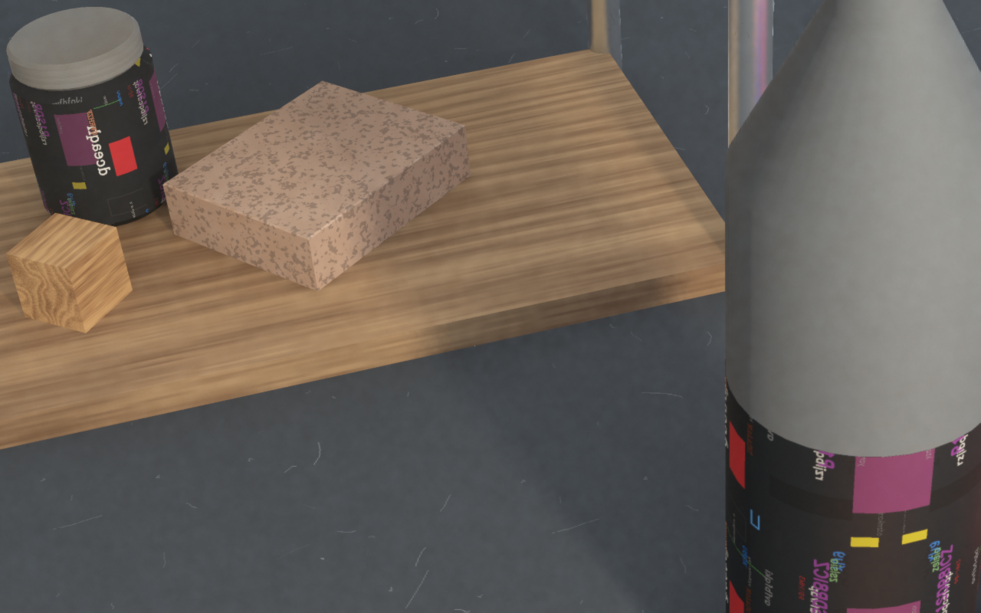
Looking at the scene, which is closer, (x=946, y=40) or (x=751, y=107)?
(x=946, y=40)

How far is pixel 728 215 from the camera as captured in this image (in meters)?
0.506

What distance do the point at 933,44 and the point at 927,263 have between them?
0.198 ft

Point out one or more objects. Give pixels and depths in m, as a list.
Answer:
- block (70,272): 0.815 m

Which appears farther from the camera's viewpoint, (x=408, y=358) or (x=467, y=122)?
(x=467, y=122)

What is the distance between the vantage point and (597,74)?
100.6 centimetres

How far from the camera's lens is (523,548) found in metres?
0.713

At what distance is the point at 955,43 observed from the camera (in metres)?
0.467

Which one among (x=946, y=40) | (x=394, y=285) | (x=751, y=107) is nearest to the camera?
(x=946, y=40)

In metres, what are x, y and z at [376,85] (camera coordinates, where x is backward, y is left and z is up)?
(-1.054, 0.071, 0.138)

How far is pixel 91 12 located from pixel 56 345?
0.190m

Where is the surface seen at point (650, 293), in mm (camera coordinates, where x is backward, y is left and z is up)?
(-837, -79, 7)

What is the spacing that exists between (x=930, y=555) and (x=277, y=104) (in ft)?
2.000

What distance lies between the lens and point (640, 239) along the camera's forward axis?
861 mm

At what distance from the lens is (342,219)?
2.772 feet

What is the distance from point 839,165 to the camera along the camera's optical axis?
0.467 m

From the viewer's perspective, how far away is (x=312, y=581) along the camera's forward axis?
70.7cm

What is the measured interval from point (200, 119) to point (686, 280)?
356 mm
